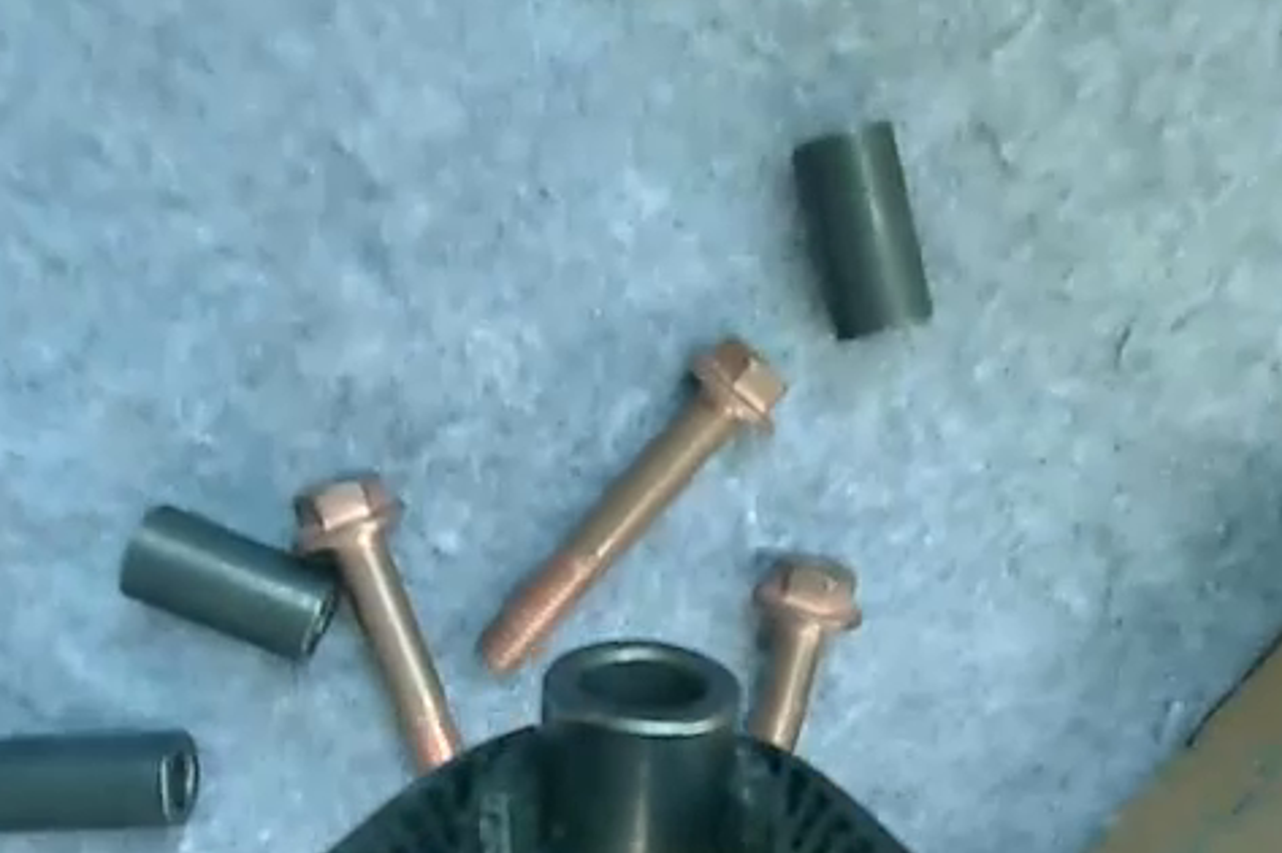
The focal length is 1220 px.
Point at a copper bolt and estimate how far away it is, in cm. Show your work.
Location: (743, 388)
Opposite edges: (525, 659), (758, 356)
Size in the image = √((758 − 525)² + (659 − 356)²) = 382 px
Real size ≈ 7.1 cm
Distance from the camera = focal length × real size / size in the image = 1220 × 7.1 / 382 = 22.7 cm
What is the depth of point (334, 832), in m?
0.237
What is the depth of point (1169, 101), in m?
0.223
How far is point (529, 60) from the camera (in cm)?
21.4
